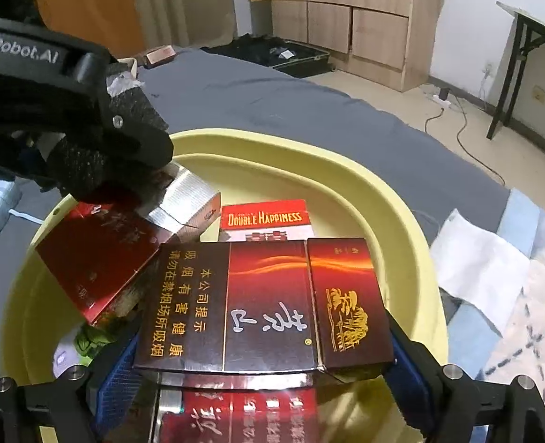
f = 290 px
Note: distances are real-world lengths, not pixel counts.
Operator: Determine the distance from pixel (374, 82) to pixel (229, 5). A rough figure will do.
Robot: 1.2 m
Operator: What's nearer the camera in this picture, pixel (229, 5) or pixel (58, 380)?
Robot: pixel (58, 380)
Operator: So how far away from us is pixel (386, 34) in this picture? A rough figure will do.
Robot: 1.3 m
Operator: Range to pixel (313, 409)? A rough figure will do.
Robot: 0.1 m
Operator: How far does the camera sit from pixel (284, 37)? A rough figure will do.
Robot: 1.8 m
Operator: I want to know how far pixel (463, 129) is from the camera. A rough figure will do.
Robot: 1.2 m
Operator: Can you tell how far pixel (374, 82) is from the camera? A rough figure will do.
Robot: 1.5 m
